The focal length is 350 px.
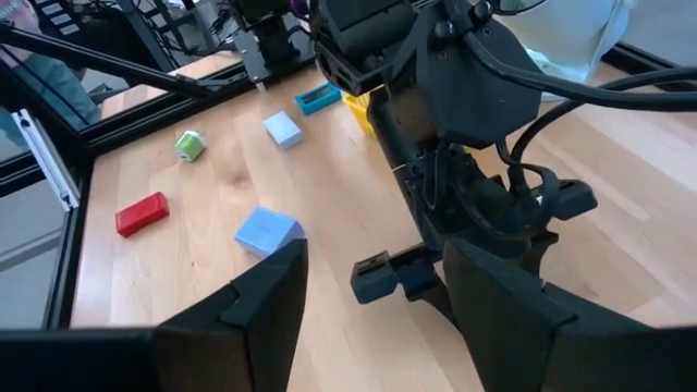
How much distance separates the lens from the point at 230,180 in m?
0.468

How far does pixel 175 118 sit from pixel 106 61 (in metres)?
0.121

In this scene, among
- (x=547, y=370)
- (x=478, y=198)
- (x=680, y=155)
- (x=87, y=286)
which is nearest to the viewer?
(x=547, y=370)

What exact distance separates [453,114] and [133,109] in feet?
1.999

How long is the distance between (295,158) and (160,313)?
0.235m

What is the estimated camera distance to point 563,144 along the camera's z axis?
38.5 cm

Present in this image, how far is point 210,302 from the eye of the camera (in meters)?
0.066

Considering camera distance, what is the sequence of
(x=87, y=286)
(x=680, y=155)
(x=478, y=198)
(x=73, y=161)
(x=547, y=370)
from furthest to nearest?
(x=73, y=161), (x=87, y=286), (x=680, y=155), (x=478, y=198), (x=547, y=370)

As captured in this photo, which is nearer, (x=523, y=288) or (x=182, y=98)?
(x=523, y=288)

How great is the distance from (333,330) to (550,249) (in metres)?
0.207

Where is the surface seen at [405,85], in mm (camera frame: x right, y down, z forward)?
(32, -61, 198)

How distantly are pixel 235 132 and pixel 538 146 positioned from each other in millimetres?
408

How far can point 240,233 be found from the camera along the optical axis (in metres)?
0.375

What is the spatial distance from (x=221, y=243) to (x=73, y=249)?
213 mm

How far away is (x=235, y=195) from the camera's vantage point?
0.448 meters

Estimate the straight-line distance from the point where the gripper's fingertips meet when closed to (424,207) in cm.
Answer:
12.9

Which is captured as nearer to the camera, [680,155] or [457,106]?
[457,106]

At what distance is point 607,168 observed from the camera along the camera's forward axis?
35.4cm

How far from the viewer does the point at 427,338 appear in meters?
0.292

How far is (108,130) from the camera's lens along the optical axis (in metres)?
0.587

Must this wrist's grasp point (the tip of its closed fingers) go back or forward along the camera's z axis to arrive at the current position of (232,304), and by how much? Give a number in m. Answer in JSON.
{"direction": "back", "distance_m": 0.044}

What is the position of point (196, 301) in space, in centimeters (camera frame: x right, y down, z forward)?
(-15.6, 10.9, 36.3)

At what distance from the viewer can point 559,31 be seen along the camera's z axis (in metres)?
0.359

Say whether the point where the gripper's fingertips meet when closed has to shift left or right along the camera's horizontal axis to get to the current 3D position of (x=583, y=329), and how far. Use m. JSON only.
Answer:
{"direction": "right", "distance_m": 0.027}

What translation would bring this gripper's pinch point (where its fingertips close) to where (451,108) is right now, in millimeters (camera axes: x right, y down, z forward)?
(40, -61, 64)

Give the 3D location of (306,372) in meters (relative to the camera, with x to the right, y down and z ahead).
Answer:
(-0.034, 0.149, 0.295)

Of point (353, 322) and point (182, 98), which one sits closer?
point (353, 322)
